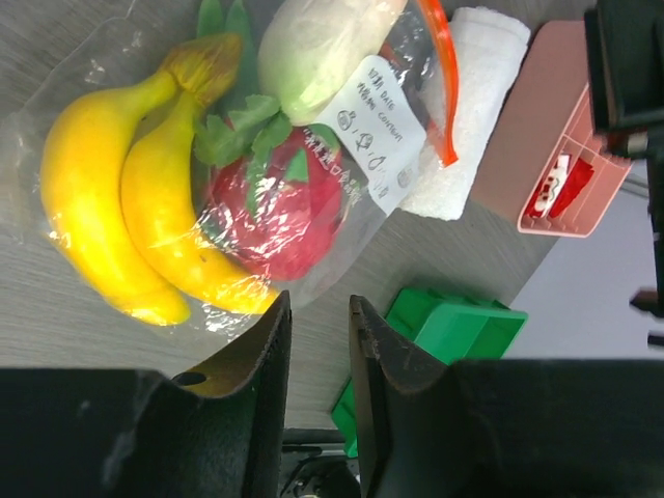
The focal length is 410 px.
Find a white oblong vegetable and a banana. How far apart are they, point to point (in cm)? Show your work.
White oblong vegetable: pixel (316, 40), depth ≈ 19.6 cm
Banana: pixel (158, 208), depth ≈ 20.9 cm
Offset across the image ≈ 11.4 cm
Depth offset = 20.9 - 19.6 = 1.3 cm
Straight-line distance = √(offset across the image² + depth offset²) = √(11.4² + 1.3²) = 11.5 cm
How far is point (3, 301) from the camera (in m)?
0.248
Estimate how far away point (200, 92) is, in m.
0.208
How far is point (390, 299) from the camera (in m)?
0.533
